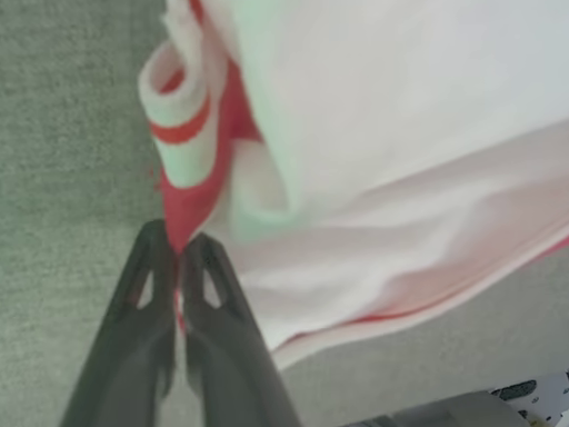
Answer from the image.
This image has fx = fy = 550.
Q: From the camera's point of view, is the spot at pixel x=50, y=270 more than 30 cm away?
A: no
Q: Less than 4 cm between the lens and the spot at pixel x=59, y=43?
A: no
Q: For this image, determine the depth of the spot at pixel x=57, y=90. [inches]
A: Looks like 3.9 in.
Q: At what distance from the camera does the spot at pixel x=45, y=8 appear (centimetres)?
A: 8.9 cm from the camera.
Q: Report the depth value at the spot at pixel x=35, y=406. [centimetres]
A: 14.7 cm or so.
